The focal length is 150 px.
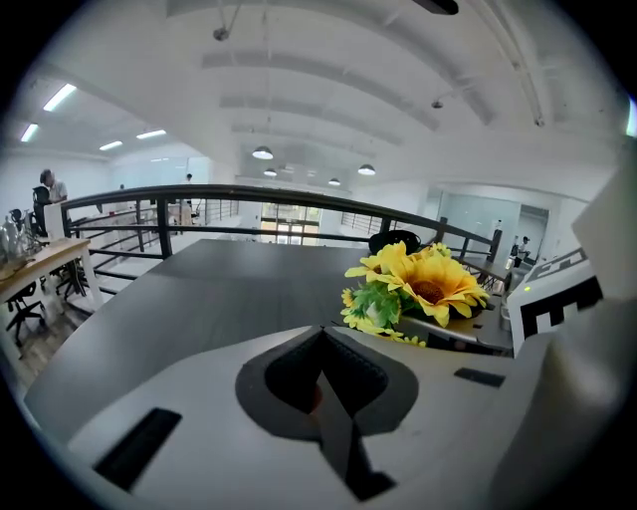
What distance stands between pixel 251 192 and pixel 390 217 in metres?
0.88

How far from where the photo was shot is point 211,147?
3210mm

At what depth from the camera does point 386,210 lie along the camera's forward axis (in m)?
0.94

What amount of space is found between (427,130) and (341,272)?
12.731 ft

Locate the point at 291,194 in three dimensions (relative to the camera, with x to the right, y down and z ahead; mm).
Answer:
(-153, -306, 746)

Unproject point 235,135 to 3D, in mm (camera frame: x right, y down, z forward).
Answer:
(-2344, -3235, 3184)

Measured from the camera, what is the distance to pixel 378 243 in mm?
791

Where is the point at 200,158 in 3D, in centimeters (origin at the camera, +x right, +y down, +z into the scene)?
(-354.4, -279.3, 329.8)

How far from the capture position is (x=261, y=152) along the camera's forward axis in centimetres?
318.2

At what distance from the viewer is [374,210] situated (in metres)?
0.91

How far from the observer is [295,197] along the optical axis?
2.470ft

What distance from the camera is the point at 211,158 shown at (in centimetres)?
345.1

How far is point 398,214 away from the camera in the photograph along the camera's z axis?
0.97 m

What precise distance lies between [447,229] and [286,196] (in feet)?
4.90

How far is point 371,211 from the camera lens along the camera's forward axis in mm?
906
